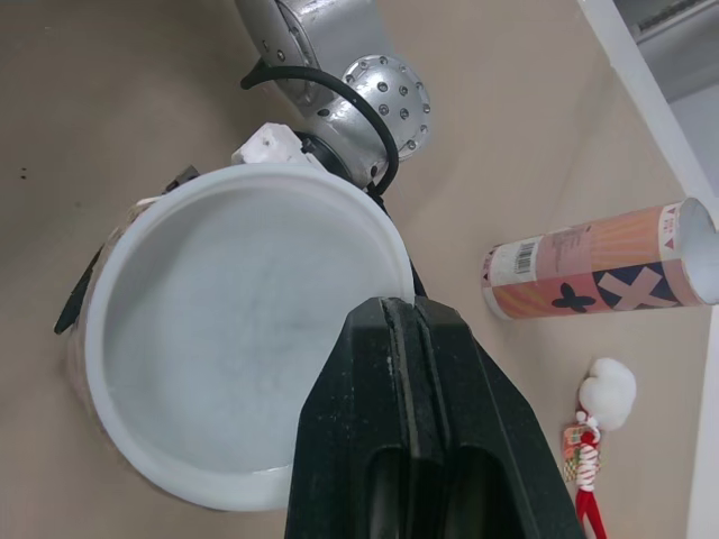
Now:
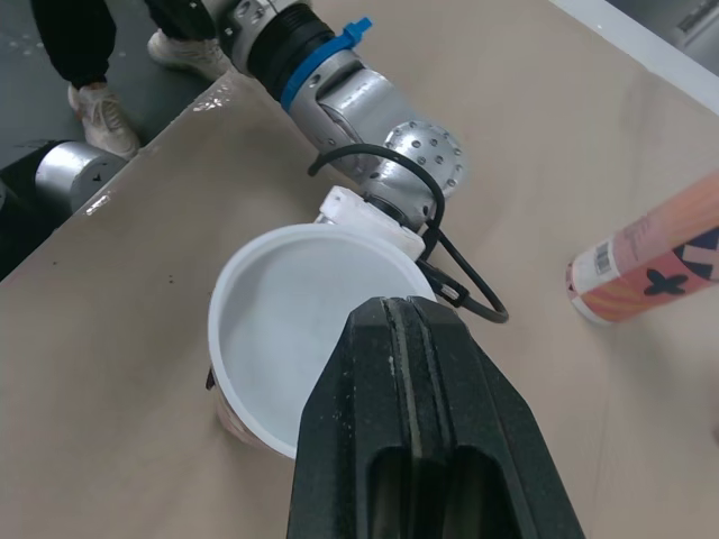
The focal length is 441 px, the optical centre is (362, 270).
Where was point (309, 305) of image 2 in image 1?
[213, 312]
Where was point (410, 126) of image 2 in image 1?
[380, 61]
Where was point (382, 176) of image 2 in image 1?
[332, 117]
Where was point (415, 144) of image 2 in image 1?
[381, 86]
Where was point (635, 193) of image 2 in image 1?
[565, 192]
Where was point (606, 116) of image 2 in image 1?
[563, 103]
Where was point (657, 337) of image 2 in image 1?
[543, 336]
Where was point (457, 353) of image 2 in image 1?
on the gripper
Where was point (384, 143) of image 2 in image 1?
[345, 75]
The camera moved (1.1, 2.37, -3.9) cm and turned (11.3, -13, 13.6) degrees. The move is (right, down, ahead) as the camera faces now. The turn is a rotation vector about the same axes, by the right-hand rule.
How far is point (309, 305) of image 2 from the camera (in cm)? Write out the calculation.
In image 1: (213, 312)
Lens distortion: small
With the camera's turn undone = (213, 312) rotated by (-11.3, 13, -13.6) degrees = (338, 421)
Parallax in y = 421 - 305 = 116 px
Pixels from centre = 421 - 270 = 151 px
Depth = (focal length * move down - pixels from centre * move ahead) / parallax = (441 * 2.37 - 151 * (-3.9)) / 116 = (1045.17 - (-588.9)) / 116 = 1634.07 / 116 = 14.1 cm
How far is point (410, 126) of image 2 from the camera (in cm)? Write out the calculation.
In image 1: (380, 61)
Lens distortion: small
With the camera's turn undone = (380, 61) rotated by (-11.3, 13, -13.6) degrees = (439, 146)
Parallax in x = 439 - 410 = 29 px
Pixels from centre = 439 - 362 = 77 px
Depth = (focal length * move right - pixels from centre * move ahead) / parallax = (441 * 1.1 - 77 * (-3.9)) / 29 = (485.1 - (-300.3)) / 29 = 785.4 / 29 = 27.1 cm
